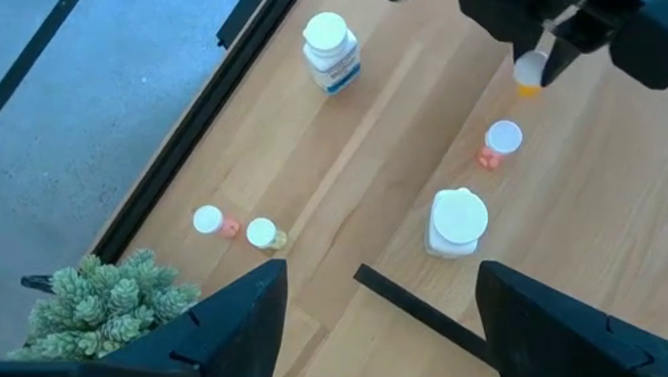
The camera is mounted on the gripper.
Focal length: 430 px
foreground pick, pixel (639,129) vs pixel (70,150) ... pixel (639,129)
foreground pick, pixel (642,215) vs pixel (423,104) ... pixel (642,215)
foreground pick, pixel (61,304) vs pixel (422,312) ... pixel (422,312)
distance from camera to pixel (586,173) (m) ... 0.387
3D dist pixel (586,173) to pixel (422,312) (m) ... 0.242
Distance (pixel (639,129), pixel (61,304)) (m) ... 0.523
point-to-point distance pixel (642,215)–pixel (423,104) (m) ... 0.233
